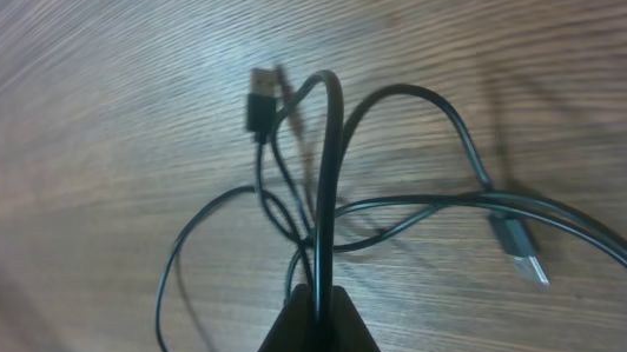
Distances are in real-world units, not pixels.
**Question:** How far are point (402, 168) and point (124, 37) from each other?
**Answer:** 7.0 in.

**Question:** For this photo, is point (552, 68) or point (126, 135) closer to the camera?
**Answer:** Point (552, 68).

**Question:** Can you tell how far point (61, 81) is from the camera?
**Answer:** 10.5 in.

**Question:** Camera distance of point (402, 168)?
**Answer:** 6.4 in.

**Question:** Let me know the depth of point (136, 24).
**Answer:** 8.5 in.

